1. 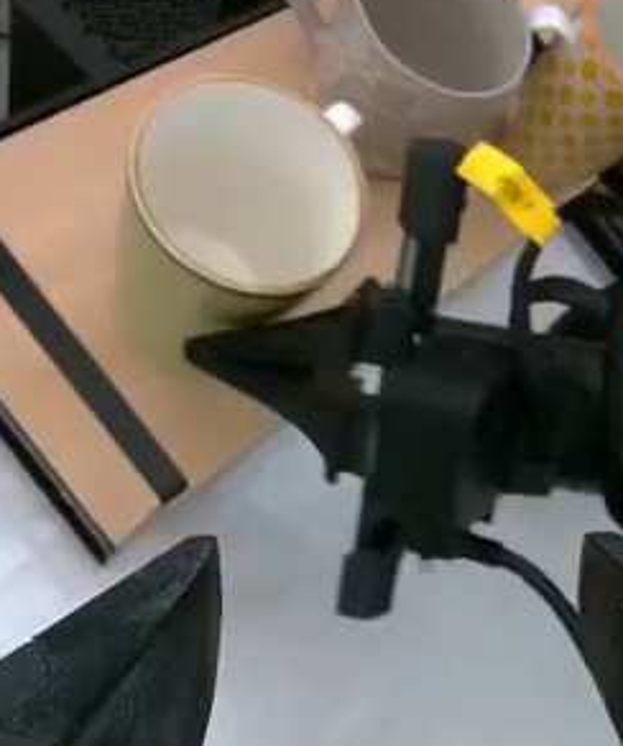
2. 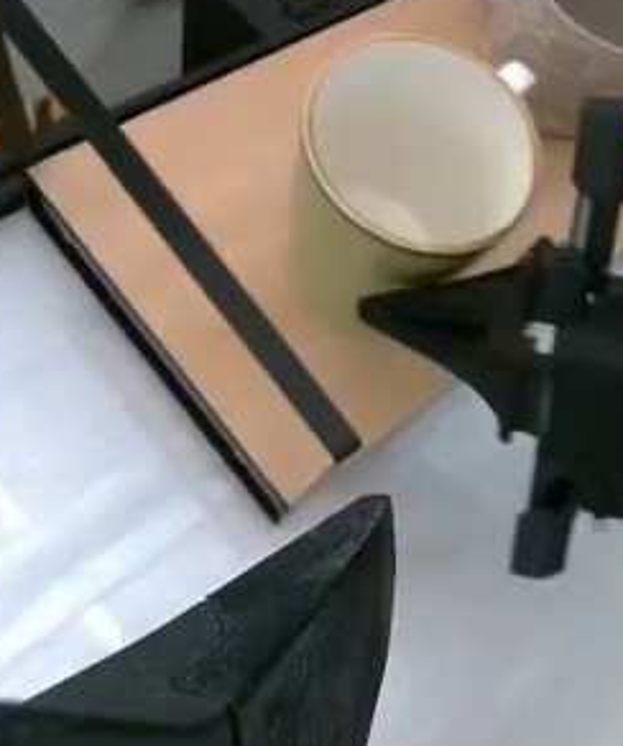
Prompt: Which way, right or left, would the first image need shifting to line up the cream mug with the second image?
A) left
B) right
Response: B)

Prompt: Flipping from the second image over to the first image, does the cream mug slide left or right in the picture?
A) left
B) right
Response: A)

